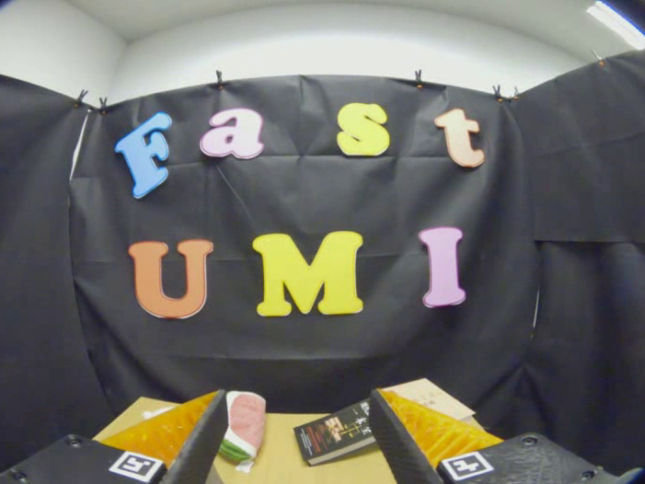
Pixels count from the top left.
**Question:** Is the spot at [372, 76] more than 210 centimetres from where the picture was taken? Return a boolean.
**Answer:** false

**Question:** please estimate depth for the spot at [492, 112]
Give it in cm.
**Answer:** 109.1 centimetres

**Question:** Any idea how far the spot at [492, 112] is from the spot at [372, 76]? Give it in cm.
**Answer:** 59.0 centimetres

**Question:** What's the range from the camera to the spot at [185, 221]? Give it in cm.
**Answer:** 96.7 centimetres

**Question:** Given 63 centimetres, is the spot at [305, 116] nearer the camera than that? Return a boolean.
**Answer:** false

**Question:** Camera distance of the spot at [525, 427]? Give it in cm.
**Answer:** 75.3 centimetres

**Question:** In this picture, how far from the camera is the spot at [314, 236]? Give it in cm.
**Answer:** 98.6 centimetres

